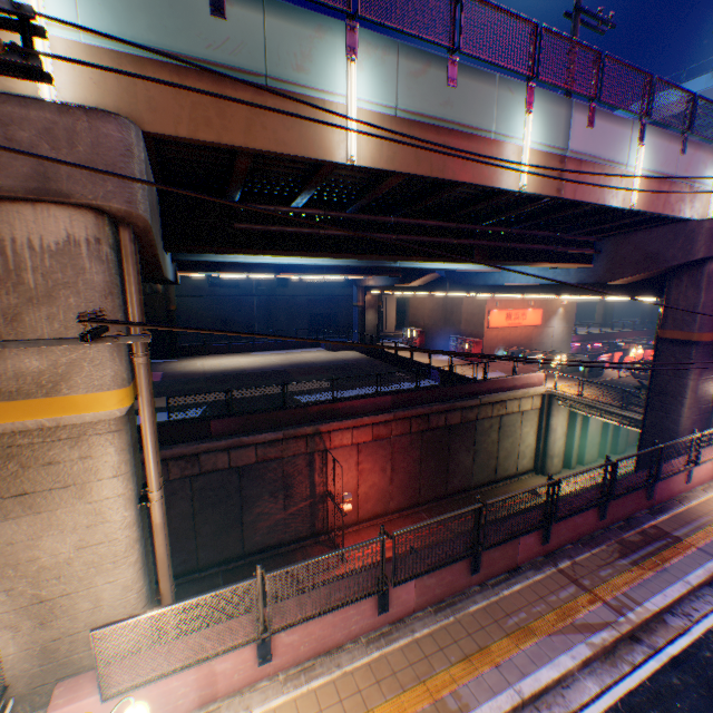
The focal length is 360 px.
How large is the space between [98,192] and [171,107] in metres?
2.13

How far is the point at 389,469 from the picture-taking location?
19.9 m

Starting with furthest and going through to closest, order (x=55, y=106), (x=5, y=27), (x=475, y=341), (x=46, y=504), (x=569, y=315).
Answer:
(x=569, y=315)
(x=475, y=341)
(x=46, y=504)
(x=55, y=106)
(x=5, y=27)

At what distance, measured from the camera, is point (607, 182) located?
36.2ft

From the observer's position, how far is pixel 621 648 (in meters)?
7.00

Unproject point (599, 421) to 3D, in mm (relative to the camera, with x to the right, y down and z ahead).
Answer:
(17988, 4816, 26344)

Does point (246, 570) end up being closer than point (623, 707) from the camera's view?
No

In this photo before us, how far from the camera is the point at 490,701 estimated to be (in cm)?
594

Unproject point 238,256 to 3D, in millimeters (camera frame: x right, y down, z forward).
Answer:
(-5002, -4243, 15172)

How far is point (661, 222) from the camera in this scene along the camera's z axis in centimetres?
1385

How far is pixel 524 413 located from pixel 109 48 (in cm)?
2520

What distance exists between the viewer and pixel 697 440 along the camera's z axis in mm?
11430

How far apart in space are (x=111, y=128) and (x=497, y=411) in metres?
22.6

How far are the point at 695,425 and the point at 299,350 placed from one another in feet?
103

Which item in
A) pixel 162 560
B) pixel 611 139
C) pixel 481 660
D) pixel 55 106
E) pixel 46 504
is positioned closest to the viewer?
pixel 55 106

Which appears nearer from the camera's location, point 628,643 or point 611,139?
point 628,643

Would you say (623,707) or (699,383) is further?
(699,383)

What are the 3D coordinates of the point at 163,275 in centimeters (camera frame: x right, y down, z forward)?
(-468, -195, 862)

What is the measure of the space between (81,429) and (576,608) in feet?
33.7

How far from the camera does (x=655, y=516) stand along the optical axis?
10.8 metres

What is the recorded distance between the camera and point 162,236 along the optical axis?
8.97 meters

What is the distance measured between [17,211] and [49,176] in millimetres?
651

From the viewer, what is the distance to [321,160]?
733 centimetres
